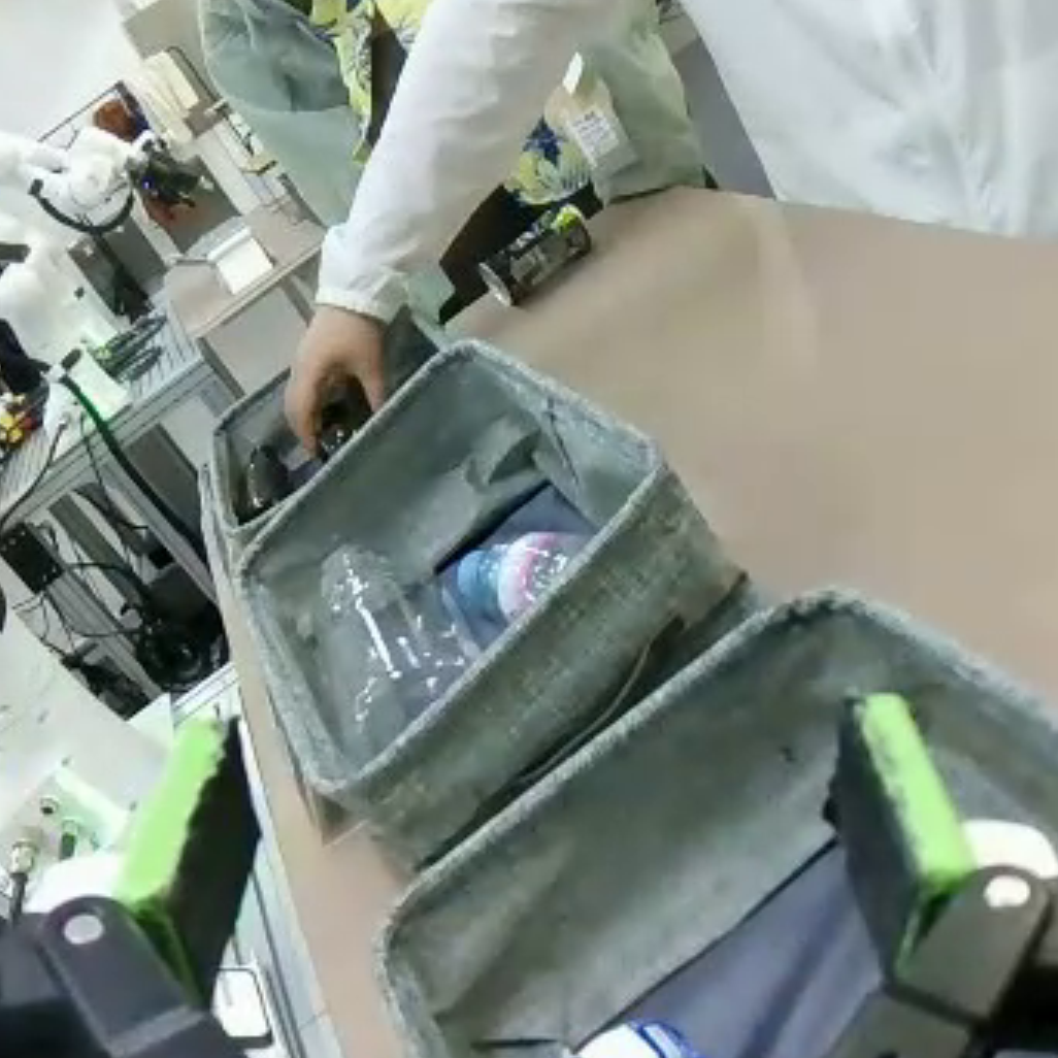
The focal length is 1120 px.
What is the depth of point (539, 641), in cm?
46.8
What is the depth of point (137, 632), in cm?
247.0
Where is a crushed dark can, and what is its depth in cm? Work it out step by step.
Position in the image: (558, 239)
Opposite edges: (490, 292), (582, 224)
Size in the image = √((582 - 490)² + (292 - 224)²) = 114 px
Real size ≈ 11.5 cm
Distance = focal length · real size / size in the image = 1120 · 11.5 / 114 = 113.0 cm
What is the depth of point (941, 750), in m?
0.394
